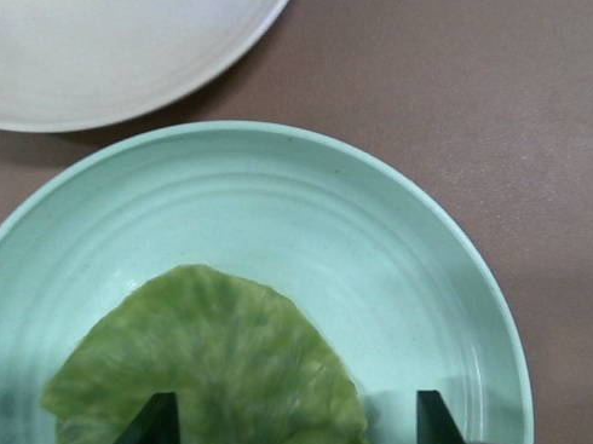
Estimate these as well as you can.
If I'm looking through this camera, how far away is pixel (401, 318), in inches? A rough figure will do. Approximately 7 inches
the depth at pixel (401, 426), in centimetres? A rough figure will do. Approximately 17 centimetres
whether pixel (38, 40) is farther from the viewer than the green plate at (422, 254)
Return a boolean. True
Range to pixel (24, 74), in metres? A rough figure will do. Approximately 0.18 metres
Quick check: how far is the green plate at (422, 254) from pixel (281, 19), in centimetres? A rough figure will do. Approximately 11 centimetres
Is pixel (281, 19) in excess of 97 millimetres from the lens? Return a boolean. True
